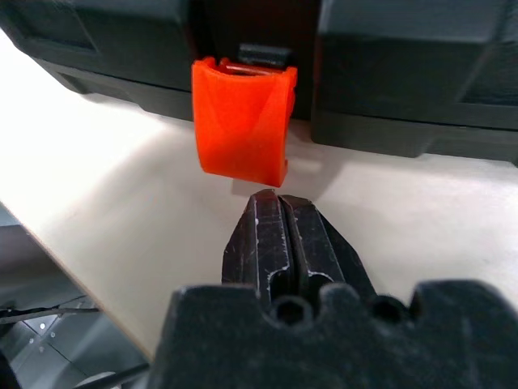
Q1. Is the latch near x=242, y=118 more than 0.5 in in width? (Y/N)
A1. Y

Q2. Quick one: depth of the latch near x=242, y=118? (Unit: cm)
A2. Its depth is about 8.3 cm.

